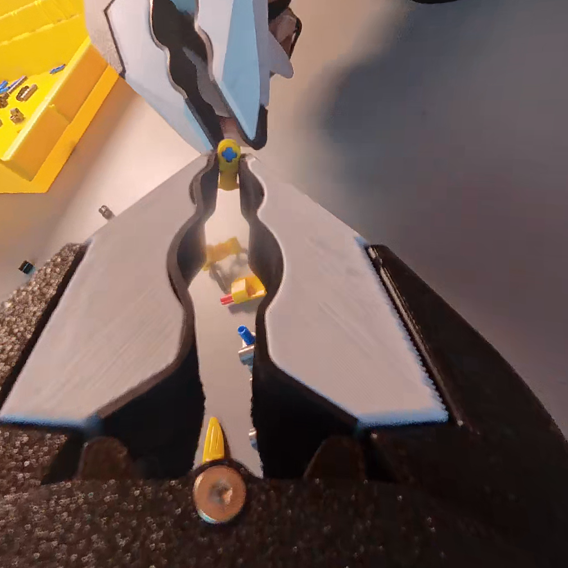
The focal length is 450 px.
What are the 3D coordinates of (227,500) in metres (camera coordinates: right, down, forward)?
(-0.007, 0.024, 0.057)

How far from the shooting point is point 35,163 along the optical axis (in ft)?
1.09

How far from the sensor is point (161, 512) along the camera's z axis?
54mm

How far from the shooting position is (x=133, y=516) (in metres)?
0.05

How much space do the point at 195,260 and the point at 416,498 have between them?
6.5cm

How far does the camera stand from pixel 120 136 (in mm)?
358

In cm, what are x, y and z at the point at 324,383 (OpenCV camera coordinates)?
(0.5, 1.4, 7.4)

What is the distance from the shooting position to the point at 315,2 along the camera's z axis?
32.9 cm

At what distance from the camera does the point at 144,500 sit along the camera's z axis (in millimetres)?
55

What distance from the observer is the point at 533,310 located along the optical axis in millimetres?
182

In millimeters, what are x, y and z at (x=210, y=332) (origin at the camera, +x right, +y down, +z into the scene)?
(-40, 21, 235)

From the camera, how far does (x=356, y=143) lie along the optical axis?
0.25 metres

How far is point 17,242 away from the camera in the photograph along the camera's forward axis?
1.140ft
